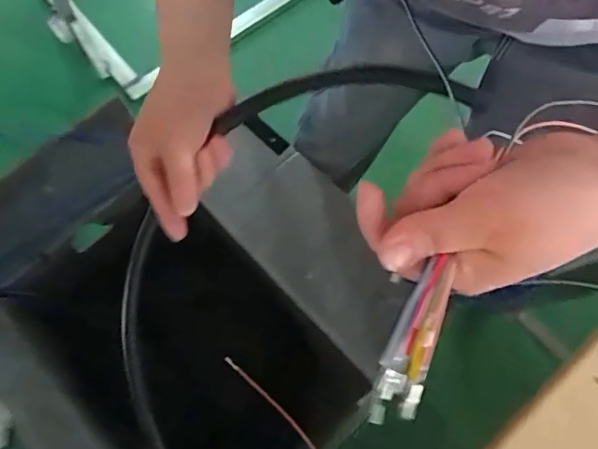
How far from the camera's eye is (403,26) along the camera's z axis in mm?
564

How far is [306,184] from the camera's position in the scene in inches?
31.68

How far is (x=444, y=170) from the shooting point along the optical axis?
0.24 metres

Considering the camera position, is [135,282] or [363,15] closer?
[135,282]

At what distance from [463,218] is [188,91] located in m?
0.22

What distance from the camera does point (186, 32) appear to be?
1.146ft

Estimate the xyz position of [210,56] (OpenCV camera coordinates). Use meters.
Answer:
(-0.070, -0.131, 0.359)

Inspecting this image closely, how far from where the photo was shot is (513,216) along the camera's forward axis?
0.729 feet

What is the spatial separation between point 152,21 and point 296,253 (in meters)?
1.11

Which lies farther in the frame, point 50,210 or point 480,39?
point 50,210

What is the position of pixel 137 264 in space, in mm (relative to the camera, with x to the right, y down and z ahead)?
(-131, 33, 366)

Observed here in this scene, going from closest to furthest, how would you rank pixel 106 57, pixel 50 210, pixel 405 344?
1. pixel 405 344
2. pixel 50 210
3. pixel 106 57

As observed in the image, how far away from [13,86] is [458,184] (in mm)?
1529

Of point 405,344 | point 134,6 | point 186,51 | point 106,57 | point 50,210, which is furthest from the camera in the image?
point 134,6

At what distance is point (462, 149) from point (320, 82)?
0.13 m

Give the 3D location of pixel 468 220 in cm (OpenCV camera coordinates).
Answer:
(7.5, -0.2, 22.6)

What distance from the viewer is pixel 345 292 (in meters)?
0.76

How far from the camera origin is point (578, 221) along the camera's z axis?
0.22 meters

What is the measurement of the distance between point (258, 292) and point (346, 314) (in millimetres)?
158

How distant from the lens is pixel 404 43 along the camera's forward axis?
1.884 feet

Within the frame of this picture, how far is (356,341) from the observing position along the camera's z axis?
735 millimetres

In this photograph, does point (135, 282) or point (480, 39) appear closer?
point (135, 282)

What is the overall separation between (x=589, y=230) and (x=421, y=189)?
0.07 metres
